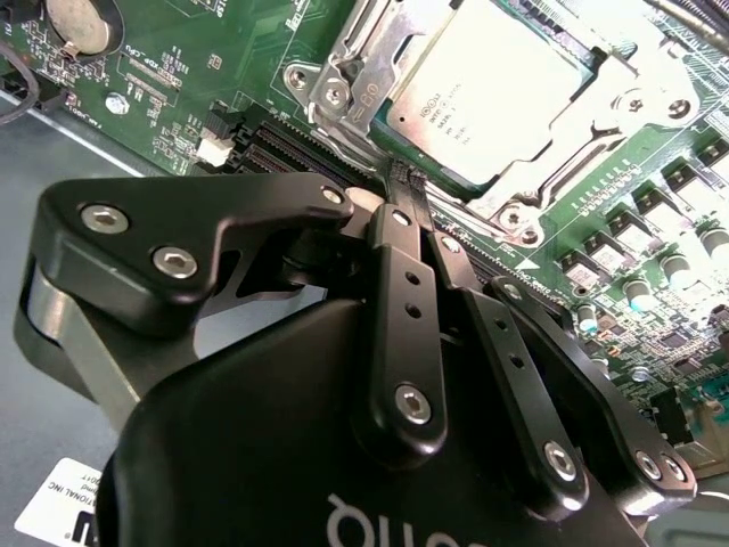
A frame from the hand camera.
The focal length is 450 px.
Let me check the distance from the cpu at column 489, row 96 to the point at column 594, row 179. Use centimeters. Round it.
5 cm

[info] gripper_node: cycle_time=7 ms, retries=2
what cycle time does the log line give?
7 ms

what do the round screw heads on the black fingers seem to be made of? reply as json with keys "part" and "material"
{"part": "screw heads", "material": "metal"}

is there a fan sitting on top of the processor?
no, its top is uncovered

Along the viewing direction, how far away is the cpu at column 489, row 96? Use centimeters. Round it.
13 cm

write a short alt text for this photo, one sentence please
a black robotic hand reaches over a green circuit board with a processor in a metal socket frame.

